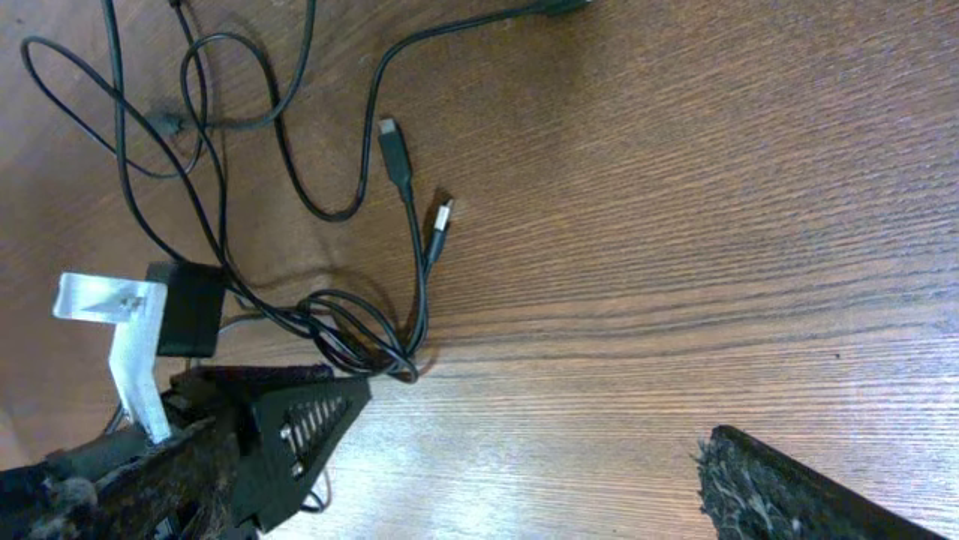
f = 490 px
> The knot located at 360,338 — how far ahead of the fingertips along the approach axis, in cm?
about 18.2 centimetres
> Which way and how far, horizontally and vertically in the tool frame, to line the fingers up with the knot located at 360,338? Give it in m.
0.072 metres to the left, 0.092 metres down
